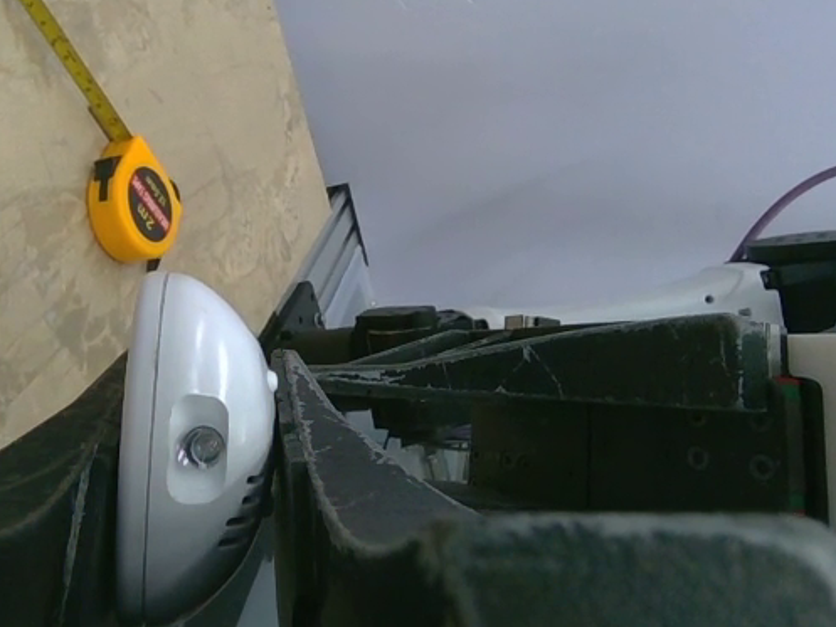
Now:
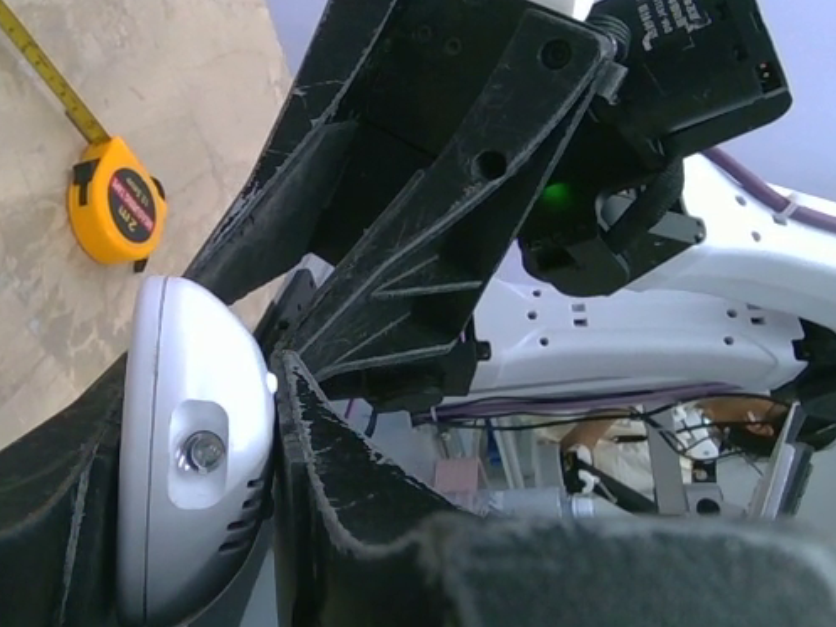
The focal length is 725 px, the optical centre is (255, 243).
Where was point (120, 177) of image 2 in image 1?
[140, 175]
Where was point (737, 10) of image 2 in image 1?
moved
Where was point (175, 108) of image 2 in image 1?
[191, 113]
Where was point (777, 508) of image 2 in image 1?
hidden
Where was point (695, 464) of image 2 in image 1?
hidden
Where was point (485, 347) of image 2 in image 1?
hidden
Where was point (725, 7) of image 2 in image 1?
moved
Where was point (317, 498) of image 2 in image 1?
on the gripper
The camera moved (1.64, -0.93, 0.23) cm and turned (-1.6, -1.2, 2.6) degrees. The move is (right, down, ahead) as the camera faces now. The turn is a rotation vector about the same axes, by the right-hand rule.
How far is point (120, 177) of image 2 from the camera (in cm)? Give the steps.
In image 1: (140, 175)
Lens distortion: small
Without the rotation = (140, 175) rotated by (1.6, 1.2, -2.6) degrees = (152, 160)
Parallax in x = 152 - 120 = 32 px
Pixels from centre = 152 - 255 = -103 px
Depth = (focal length * move right - pixels from centre * move ahead) / parallax = (725 * 1.64 - (-103) * 0.23) / 32 = (1189 - (-23.69)) / 32 = 1212.69 / 32 = 37.9 cm
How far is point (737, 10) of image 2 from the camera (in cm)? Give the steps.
In image 1: it moved, so can't triangulate
Depth: about 23.2 cm
